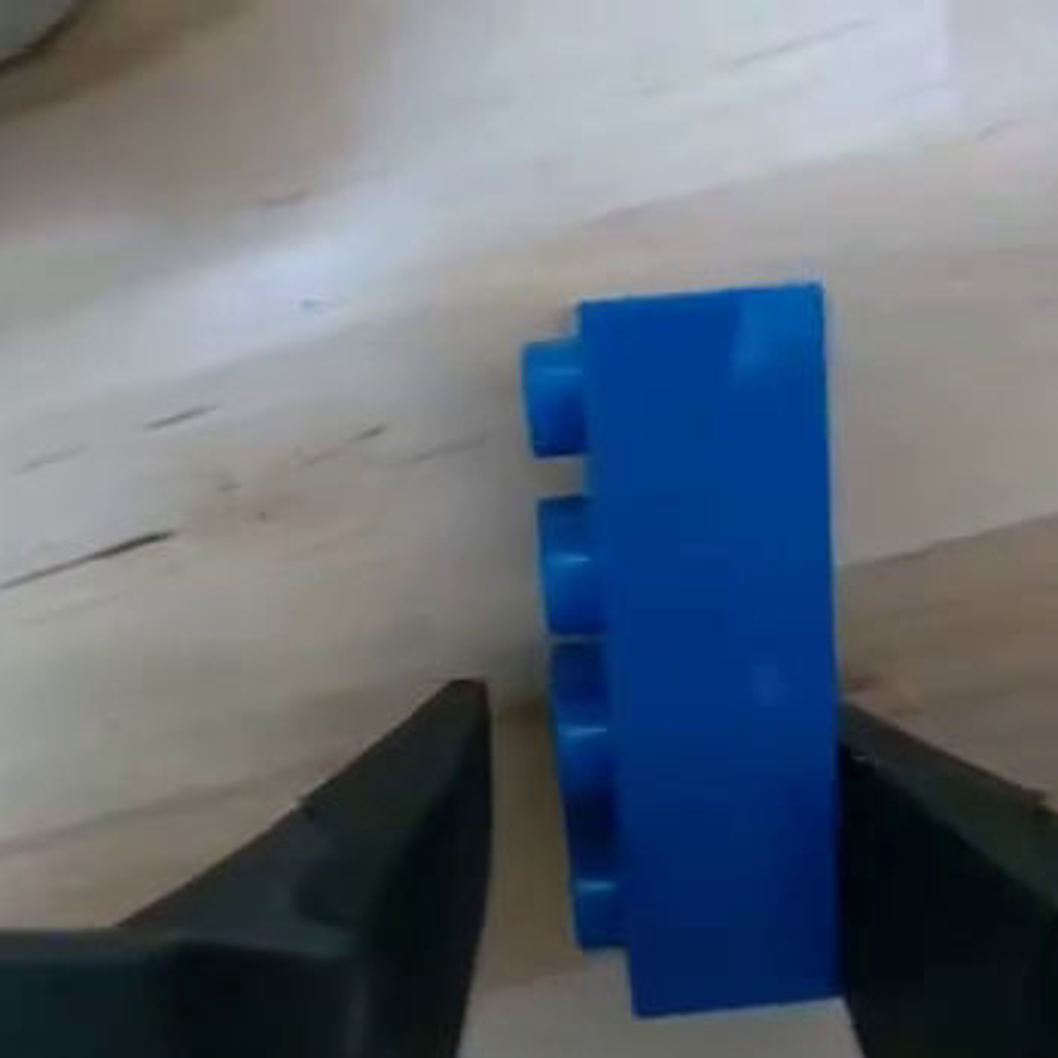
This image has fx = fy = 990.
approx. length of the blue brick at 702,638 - 64 mm
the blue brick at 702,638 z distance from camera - 85 mm
